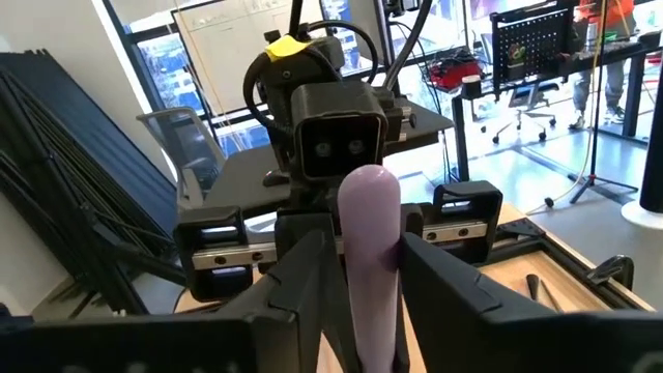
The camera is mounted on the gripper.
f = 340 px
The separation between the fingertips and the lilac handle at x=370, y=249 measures 0.7 cm.
